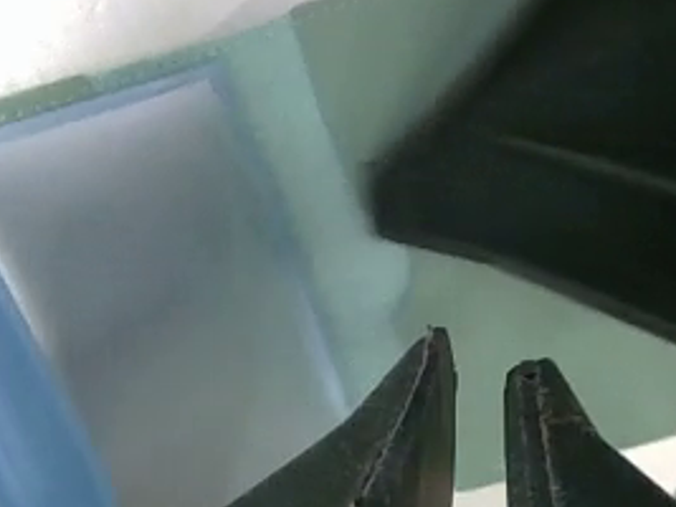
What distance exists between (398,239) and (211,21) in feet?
0.187

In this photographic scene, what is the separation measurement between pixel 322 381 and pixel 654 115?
10.0cm

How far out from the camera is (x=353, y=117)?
0.188 m

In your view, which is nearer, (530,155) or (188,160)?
(530,155)

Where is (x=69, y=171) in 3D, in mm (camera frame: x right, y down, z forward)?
(-45, -14, 183)

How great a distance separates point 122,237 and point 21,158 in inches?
0.85

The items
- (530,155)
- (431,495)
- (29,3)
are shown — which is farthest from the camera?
(29,3)

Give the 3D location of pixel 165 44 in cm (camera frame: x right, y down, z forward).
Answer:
(-3.1, -3.9, 19.5)

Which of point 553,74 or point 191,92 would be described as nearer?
point 553,74

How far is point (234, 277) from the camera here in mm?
200

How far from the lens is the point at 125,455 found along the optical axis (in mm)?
188

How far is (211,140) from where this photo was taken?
0.197 m

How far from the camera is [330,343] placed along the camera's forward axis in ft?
0.689

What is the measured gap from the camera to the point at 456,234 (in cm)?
17.4

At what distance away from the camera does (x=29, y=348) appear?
0.588 ft

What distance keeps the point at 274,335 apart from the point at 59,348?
4.2cm

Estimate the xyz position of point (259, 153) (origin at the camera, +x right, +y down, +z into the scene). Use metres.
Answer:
(-0.015, -0.020, 0.202)

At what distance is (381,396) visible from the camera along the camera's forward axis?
125 mm

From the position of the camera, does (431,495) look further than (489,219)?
No

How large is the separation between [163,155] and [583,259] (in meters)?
0.082

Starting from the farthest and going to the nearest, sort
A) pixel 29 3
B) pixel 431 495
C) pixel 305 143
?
pixel 305 143 → pixel 29 3 → pixel 431 495

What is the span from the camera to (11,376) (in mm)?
178
